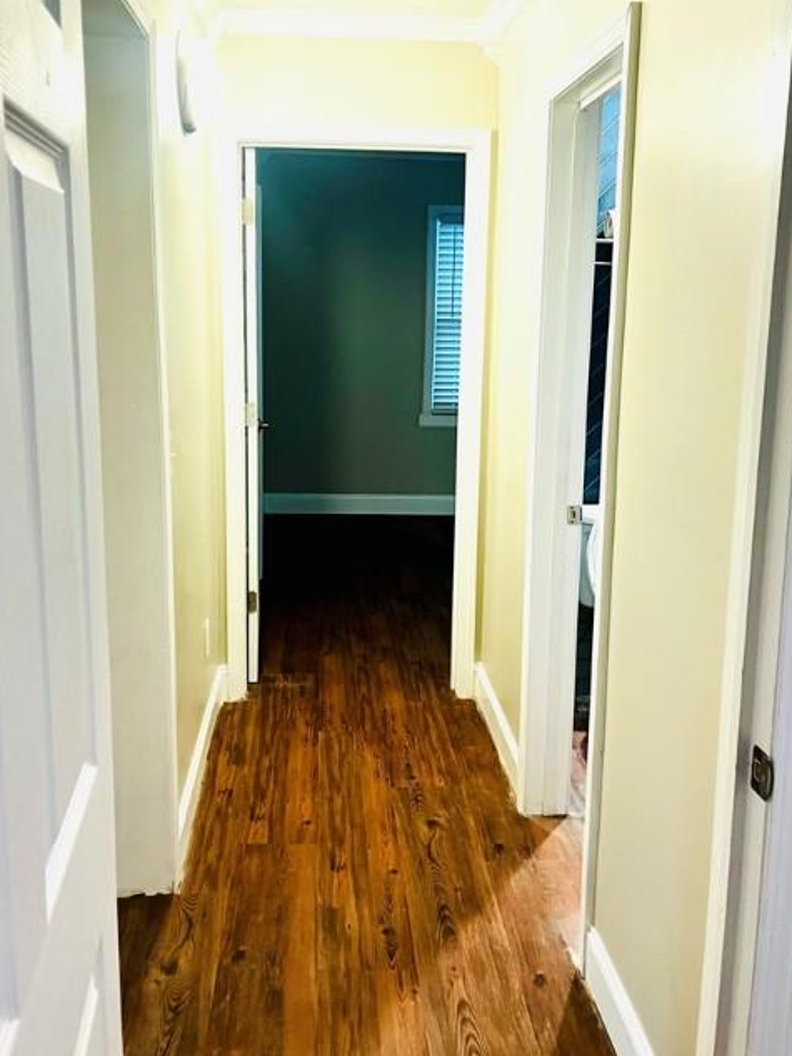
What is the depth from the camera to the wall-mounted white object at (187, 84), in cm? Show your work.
Opposite edges: (181, 33), (189, 135)
True size across the view ≈ 27.1 cm
Size in pixels = √((189 − 181)² + (135 − 33)²) = 102 px
Focal length ≈ 840 px
Depth = focal length × true size ÷ size in pixels = 840 × 27.1 ÷ 102 = 223.2 cm
